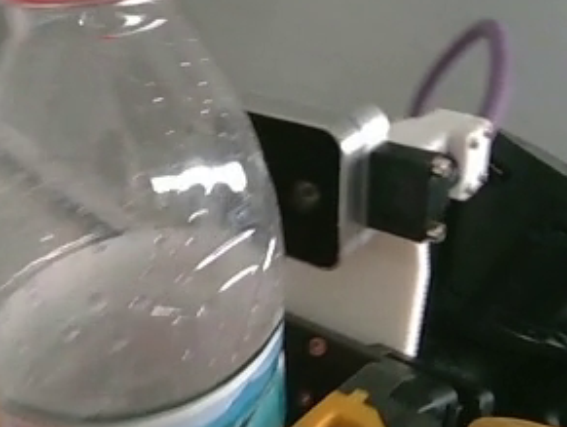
What distance is the bottle at (125, 256) from the camera at?

131 mm

Please determine how far apart point (532, 57) and the bottle at (125, 256) are.

701 mm

Along the viewing direction, how far away is point (293, 184)?

210 mm

please estimate depth for point (260, 353)

153 mm

I'm wondering how far point (301, 334) is from point (306, 422).

43 mm

Is the camera closer to point (412, 357) than to point (478, 268)? True or false?

true

In this picture, how far from the camera is point (306, 422)?

176 mm

